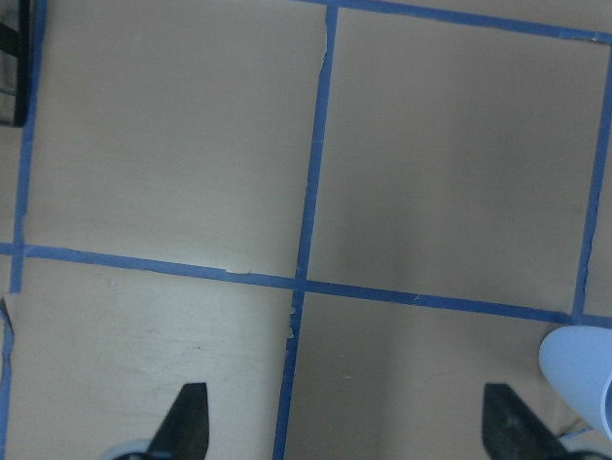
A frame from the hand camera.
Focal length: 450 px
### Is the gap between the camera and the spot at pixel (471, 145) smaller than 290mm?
No.

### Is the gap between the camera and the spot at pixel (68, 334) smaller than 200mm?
No.

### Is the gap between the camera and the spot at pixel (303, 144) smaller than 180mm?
No.

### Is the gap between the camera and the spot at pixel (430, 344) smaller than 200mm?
No.

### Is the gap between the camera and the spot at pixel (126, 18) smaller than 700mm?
Yes.

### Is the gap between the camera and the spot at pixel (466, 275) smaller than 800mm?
Yes.

